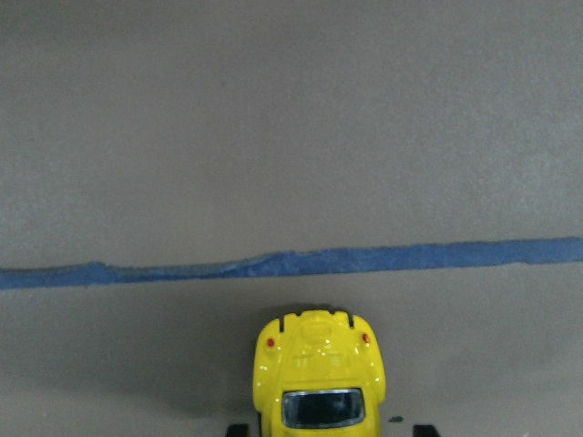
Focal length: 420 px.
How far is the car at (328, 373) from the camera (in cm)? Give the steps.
Actual size ≈ 4.4 cm
Edge pixels: (253, 373), (383, 373)
Size in the image = 383 - 253 = 130 px
Depth = focal length * actual size / size in the image = 420 * 4.4 / 130 = 14.2 cm
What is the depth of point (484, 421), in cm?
17.7
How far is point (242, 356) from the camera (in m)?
0.165
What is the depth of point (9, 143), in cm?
14.0
